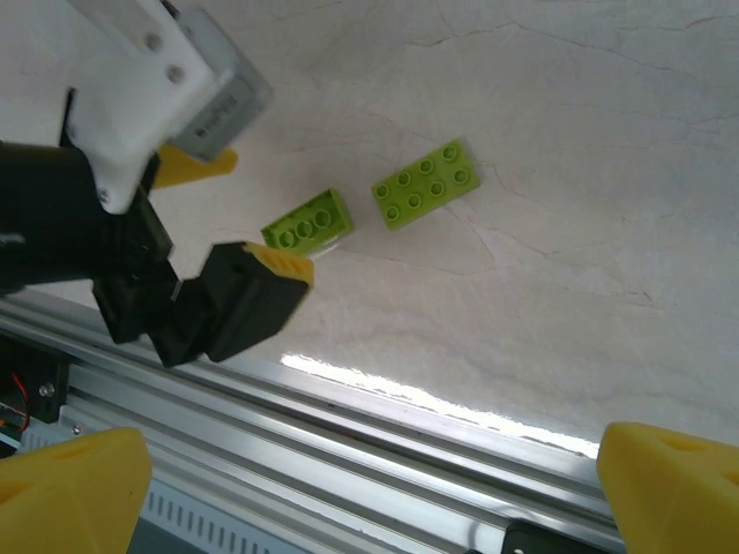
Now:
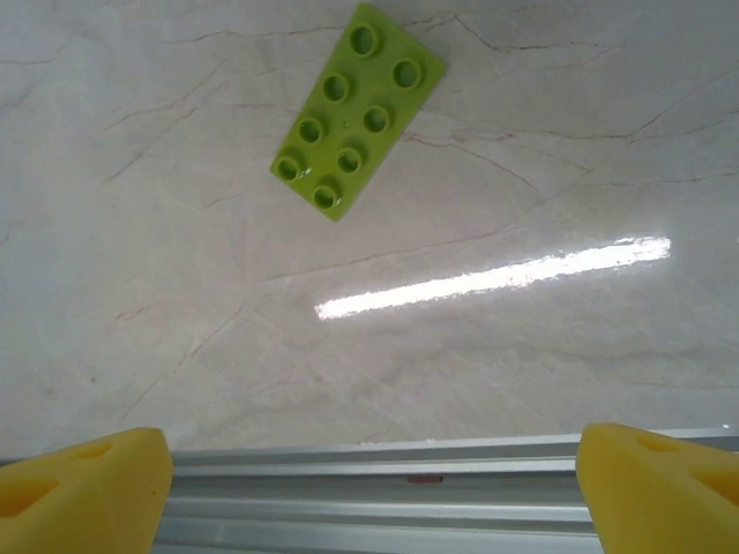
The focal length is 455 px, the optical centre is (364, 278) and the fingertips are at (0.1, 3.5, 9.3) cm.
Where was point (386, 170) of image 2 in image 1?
[428, 218]
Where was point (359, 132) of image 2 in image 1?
[426, 190]
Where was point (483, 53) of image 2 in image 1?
[498, 187]
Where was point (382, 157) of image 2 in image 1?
[430, 209]
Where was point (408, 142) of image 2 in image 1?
[445, 210]
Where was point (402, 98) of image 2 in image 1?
[453, 186]
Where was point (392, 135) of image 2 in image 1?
[439, 201]
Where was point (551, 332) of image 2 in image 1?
[469, 344]
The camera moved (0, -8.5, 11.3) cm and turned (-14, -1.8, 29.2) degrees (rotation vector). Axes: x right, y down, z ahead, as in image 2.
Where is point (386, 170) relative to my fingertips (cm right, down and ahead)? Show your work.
Match in image 1: (428, 218)
Lens distortion: small
With the camera's turn undone = (428, 218) rotated by (14, 1.8, -29.2) degrees = (378, 73)
Parallax in y = 73 - 170 = -97 px
Pixels from centre = 73 - 278 = -205 px
Depth = (focal length · move down - pixels from centre · move ahead) / parallax = (455 · (-8.5) - (-205) · 11.3) / (-97) = (-3867.5 - (-2316.5)) / (-97) = -1551 / (-97) = 16.0 cm
Right of the camera = (x - centre x) · depth / focal length = (386 - 364) · 16.0 / 455 = 0.8 cm
Down from the camera = (y - centre y) · depth / focal length = (170 - 278) · 16.0 / 455 = -3.8 cm
From the fingertips = (right, down, depth) - fingertips = (0.8, -3.8, 16.0) - (0.1, 3.5, 9.3) = (0.7, -7.3, 6.7) cm
Would the fingertips close on that exact spot? no
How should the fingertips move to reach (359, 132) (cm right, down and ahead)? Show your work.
Match in image 1: (426, 190)
Lens distortion: small
With the camera's turn undone = (426, 190) rotated by (14, 1.8, -29.2) degrees = (361, 45)
Parallax in y = 45 - 132 = -87 px
Pixels from centre = 45 - 278 = -233 px
Depth = (focal length · move down - pixels from centre · move ahead) / parallax = (455 · (-8.5) - (-233) · 11.3) / (-87) = (-3867.5 - (-2632.9)) / (-87) = -1234.6 / (-87) = 14.2 cm
Right of the camera = (x - centre x) · depth / focal length = (359 - 364) · 14.2 / 455 = -0.2 cm
Down from the camera = (y - centre y) · depth / focal length = (132 - 278) · 14.2 / 455 = -4.6 cm
From the fingertips = (right, down, depth) - fingertips = (-0.2, -4.6, 14.2) - (0.1, 3.5, 9.3) = (-0.3, -8.1, 4.9) cm
Would the fingertips close on that exact spot? no
